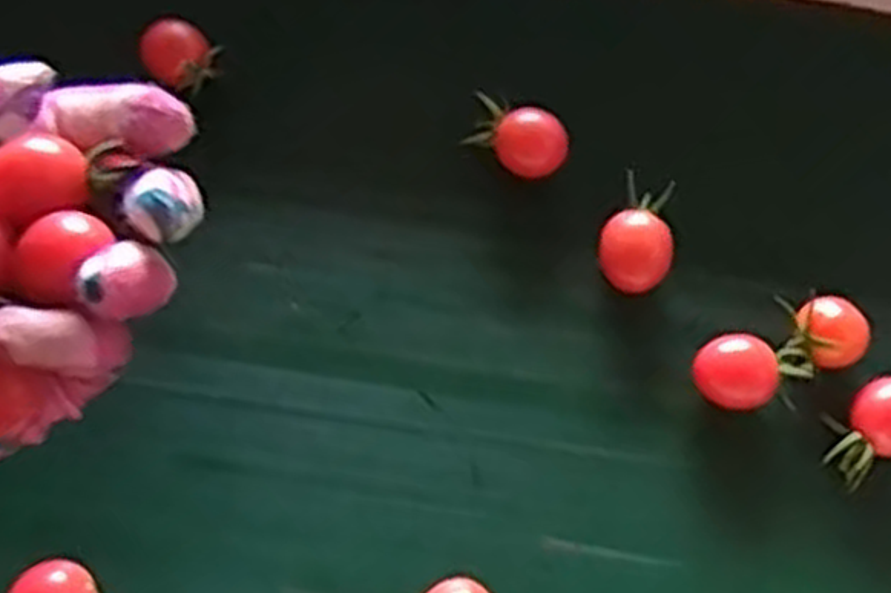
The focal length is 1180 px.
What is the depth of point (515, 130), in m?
0.421
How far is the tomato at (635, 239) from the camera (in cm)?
42.4
